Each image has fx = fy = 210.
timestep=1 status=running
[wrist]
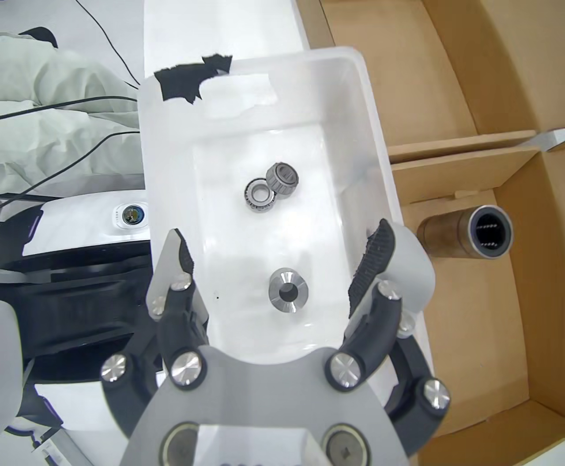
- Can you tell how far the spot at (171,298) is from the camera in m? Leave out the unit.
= 0.082
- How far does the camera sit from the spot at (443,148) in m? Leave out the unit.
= 0.191
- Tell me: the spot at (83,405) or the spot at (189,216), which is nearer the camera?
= spot at (189,216)
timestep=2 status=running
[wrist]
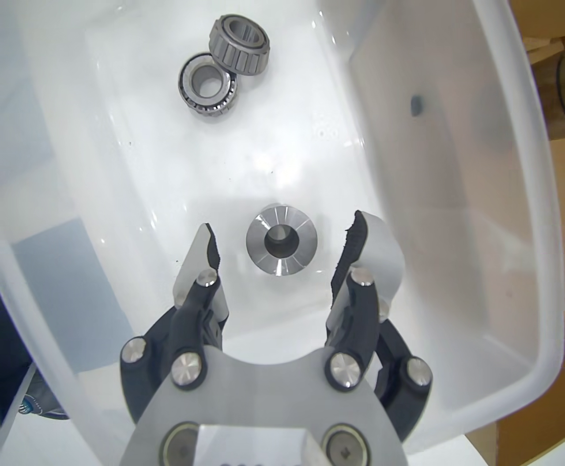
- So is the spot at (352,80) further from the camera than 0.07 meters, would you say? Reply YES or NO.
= YES
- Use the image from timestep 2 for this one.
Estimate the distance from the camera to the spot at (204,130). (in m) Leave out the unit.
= 0.150
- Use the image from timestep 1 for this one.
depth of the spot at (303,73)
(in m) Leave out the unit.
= 0.187
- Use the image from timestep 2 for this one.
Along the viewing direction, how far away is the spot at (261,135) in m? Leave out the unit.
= 0.151
